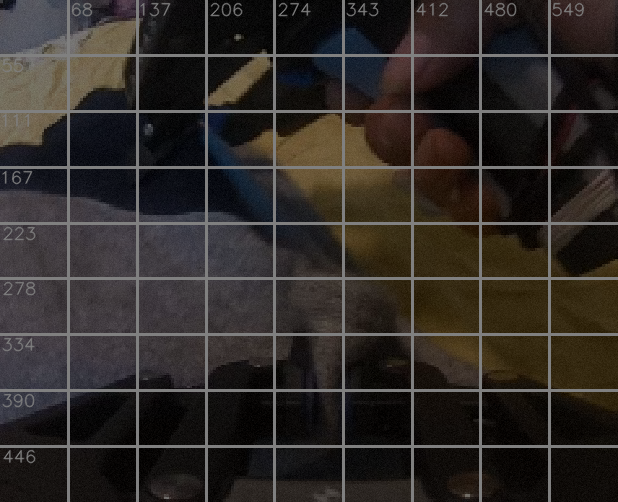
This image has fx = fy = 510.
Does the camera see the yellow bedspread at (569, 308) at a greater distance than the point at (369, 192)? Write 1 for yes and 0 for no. 0
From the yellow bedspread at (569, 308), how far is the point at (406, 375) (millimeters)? 136 mm
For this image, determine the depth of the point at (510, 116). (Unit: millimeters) 123 mm
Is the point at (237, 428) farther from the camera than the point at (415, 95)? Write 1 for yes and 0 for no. 0
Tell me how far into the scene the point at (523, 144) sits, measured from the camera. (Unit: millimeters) 122 mm
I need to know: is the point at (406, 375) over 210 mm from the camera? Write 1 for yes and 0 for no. 0
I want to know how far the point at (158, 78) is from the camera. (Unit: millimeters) 165 mm
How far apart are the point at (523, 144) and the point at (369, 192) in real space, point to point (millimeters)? 151 mm
